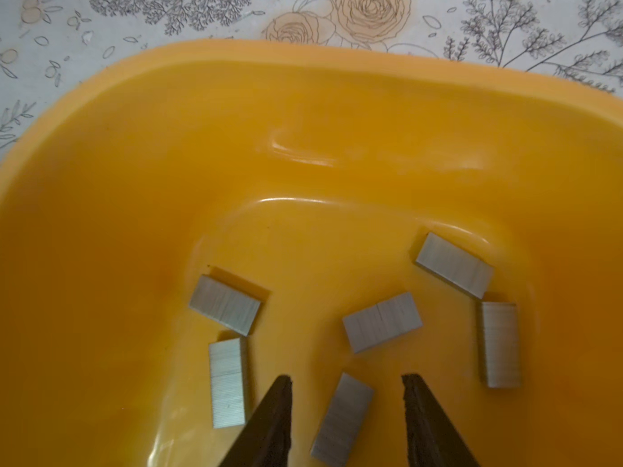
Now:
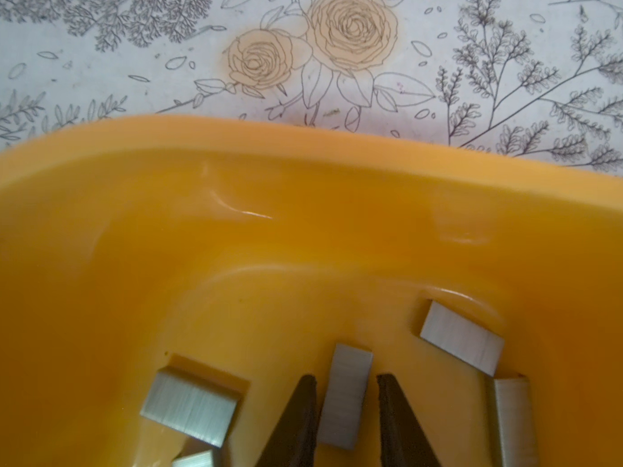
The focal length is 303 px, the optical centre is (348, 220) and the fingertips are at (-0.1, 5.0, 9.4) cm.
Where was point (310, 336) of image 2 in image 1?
[322, 259]
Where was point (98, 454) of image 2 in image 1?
[157, 329]
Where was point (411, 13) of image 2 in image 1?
out of view
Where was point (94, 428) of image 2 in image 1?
[154, 307]
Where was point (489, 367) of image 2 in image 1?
[478, 290]
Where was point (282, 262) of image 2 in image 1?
[302, 193]
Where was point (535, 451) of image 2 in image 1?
[519, 367]
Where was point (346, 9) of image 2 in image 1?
out of view
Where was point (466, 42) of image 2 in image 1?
[474, 14]
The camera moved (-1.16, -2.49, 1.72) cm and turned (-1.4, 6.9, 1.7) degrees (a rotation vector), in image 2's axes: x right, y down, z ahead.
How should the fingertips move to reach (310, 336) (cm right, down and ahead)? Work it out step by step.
In image 1: (322, 259)
Lens distortion: small
Without the rotation = (322, 259) rotated by (1.4, -6.9, -1.7) degrees = (286, 253)
Shift in y = 253 - 336 = -83 px
Pixels from centre = 253 - 220 = 33 px
Depth = (focal length · move down - pixels from centre · move ahead) / shift = (303 · (-2.49) - 33 · 1.72) / (-83) = (-754.47 - 56.76) / (-83) = -811.23 / (-83) = 9.8 cm
Right of the camera ≈ -1.2 cm
Down from the camera ≈ 3.5 cm
From the fingertips = (right, down, depth) - fingertips = (-1.2, 3.5, 9.8) - (-0.1, 5.0, 9.4) = (-1.1, -1.5, 0.4) cm
Between the fingers? maybe
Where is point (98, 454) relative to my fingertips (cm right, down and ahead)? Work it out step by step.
In image 1: (157, 329)
Lens distortion: small
Without the rotation = (157, 329) rotated by (1.4, -6.9, -1.7) degrees = (107, 337)
Shift in y = 337 - 454 = -117 px
Pixels from centre = 337 - 220 = 117 px
Depth = (focal length · move down - pixels from centre · move ahead) / shift = (303 · (-2.49) - 117 · 1.72) / (-117) = (-754.47 - 201.24) / (-117) = -955.71 / (-117) = 8.2 cm
Right of the camera ≈ -6.8 cm
Down from the camera ≈ 5.9 cm
From the fingertips = (right, down, depth) - fingertips = (-6.8, 5.9, 8.2) - (-0.1, 5.0, 9.4) = (-6.7, 0.9, -1.2) cm
Between the fingers? no
